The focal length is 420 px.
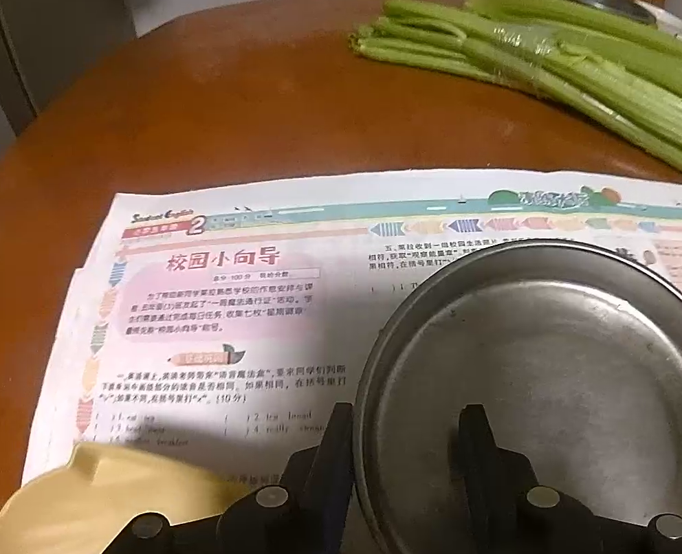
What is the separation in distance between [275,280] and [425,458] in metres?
0.116

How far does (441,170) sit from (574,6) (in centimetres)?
28.4

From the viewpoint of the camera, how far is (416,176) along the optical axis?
0.786 feet

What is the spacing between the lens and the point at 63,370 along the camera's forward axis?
0.589 feet

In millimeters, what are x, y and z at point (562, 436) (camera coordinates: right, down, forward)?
(69, 51, 115)

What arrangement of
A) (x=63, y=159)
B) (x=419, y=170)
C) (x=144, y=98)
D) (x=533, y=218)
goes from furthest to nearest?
(x=144, y=98) → (x=63, y=159) → (x=419, y=170) → (x=533, y=218)

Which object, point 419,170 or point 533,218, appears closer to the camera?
point 533,218

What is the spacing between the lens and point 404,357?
13.1 centimetres

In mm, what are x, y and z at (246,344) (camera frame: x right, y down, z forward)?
(-42, 29, 183)

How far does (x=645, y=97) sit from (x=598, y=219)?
125 mm

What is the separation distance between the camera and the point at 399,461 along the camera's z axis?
0.114 metres

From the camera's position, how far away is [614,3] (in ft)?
1.270

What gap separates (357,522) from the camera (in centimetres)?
13.5

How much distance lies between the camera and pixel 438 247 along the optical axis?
0.206 metres

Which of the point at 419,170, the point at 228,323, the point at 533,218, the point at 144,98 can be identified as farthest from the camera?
the point at 144,98

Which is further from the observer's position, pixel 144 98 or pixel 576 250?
pixel 144 98

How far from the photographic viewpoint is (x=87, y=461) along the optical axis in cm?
11.9

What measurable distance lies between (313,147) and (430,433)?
7.84 inches

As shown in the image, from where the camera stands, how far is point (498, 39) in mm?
280

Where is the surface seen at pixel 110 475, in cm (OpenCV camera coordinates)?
(-8.3, 6.5, 11.9)

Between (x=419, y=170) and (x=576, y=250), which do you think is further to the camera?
(x=419, y=170)

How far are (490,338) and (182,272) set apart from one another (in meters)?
0.153

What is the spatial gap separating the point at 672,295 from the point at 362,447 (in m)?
0.124
